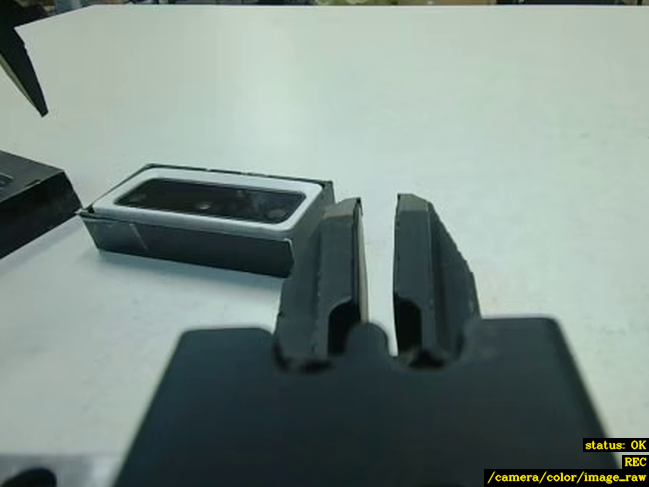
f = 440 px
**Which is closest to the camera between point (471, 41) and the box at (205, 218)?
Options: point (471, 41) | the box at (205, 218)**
the box at (205, 218)

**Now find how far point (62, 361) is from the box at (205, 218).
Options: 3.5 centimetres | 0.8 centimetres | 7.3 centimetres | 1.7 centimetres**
7.3 centimetres

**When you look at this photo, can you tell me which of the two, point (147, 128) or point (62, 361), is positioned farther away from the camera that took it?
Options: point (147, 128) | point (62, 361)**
point (147, 128)

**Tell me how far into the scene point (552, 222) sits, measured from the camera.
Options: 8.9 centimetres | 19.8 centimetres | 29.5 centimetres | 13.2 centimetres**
19.8 centimetres

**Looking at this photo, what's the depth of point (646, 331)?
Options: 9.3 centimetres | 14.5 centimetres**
14.5 centimetres

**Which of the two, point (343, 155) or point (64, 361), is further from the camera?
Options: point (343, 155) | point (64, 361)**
point (343, 155)

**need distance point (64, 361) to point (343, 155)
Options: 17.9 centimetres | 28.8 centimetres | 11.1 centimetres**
17.9 centimetres

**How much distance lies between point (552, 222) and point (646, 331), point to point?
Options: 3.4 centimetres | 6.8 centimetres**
6.8 centimetres

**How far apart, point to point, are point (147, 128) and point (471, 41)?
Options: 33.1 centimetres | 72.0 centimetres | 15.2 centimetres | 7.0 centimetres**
33.1 centimetres

